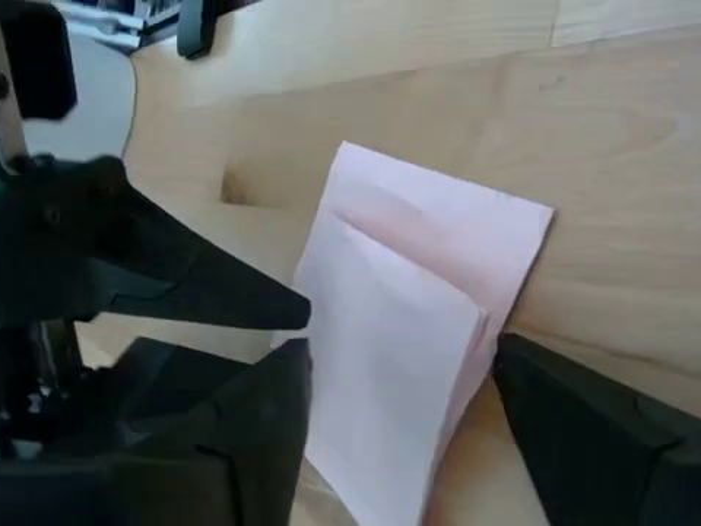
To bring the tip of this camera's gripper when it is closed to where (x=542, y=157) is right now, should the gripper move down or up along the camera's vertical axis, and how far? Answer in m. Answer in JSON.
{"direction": "up", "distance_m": 0.045}

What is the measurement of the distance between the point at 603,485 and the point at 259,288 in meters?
0.096

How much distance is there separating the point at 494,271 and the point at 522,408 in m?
0.034

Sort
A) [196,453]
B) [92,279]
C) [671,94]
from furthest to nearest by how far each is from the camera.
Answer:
[92,279]
[671,94]
[196,453]

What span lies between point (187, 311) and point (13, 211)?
46 mm

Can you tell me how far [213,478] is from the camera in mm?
54

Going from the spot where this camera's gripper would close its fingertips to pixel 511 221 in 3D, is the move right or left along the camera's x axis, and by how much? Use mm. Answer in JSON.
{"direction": "right", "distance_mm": 27}

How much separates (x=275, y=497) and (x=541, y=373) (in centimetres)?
5.1

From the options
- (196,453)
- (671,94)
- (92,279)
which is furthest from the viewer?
(92,279)

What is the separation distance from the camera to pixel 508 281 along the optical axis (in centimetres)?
11.1

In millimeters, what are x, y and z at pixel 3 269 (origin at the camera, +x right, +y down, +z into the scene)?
(-78, 2, 107)

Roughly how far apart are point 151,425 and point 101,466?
10.3 centimetres

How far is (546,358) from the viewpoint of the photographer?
9.0 cm

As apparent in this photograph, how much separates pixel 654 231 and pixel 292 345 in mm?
77

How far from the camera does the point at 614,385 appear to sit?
0.077 m

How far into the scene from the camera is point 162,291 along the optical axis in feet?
0.401

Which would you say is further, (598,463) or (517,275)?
(517,275)

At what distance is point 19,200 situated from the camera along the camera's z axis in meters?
0.108

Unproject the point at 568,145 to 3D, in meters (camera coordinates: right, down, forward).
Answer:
(0.049, -0.026, 0.105)

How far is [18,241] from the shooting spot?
0.353 feet

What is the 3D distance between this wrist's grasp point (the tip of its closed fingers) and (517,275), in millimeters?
33

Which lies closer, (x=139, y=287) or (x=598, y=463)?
(x=598, y=463)

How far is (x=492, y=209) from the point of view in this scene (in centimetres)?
11.5

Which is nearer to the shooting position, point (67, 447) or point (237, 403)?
point (237, 403)

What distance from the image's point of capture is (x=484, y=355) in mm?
111

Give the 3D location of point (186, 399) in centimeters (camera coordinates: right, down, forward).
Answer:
(-4.8, 4.0, 13.9)

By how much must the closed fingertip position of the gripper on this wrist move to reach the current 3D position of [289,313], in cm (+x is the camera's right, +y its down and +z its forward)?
(-2.9, -0.5, 3.0)
